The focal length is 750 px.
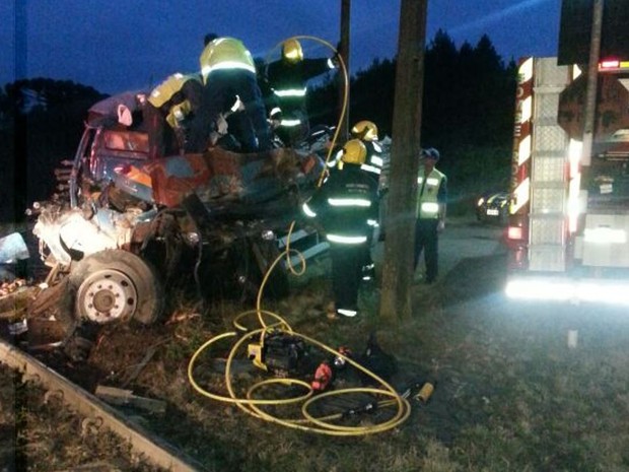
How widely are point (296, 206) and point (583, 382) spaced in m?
3.18

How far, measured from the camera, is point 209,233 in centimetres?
702

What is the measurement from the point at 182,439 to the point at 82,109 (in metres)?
28.0

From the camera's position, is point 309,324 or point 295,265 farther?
point 295,265

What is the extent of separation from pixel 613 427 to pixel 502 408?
0.69 metres

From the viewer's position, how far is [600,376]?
5609mm

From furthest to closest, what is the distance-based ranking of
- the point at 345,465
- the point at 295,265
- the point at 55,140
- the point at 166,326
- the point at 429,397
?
the point at 55,140, the point at 295,265, the point at 166,326, the point at 429,397, the point at 345,465

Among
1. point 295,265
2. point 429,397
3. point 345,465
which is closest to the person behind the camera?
point 345,465

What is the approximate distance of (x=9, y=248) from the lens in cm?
986

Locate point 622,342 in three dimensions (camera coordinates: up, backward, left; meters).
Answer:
(-0.92, -6.48, -2.65)

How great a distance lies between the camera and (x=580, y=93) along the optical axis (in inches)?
243

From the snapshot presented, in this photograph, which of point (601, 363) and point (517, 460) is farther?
point (601, 363)

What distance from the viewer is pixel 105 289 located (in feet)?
21.2

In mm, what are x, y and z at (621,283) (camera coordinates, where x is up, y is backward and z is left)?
(-380, -5992, -2443)

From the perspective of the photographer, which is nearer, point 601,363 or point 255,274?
point 601,363

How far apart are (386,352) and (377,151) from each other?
2.69 metres

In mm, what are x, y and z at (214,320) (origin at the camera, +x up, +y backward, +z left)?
(-784, -7004, 930)

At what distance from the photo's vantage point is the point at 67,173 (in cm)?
1045

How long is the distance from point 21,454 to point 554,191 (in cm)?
468

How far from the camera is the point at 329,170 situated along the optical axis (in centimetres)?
760

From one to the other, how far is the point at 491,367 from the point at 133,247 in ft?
11.1

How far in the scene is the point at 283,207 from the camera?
7.36 meters

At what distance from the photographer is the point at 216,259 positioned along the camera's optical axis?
7.34m
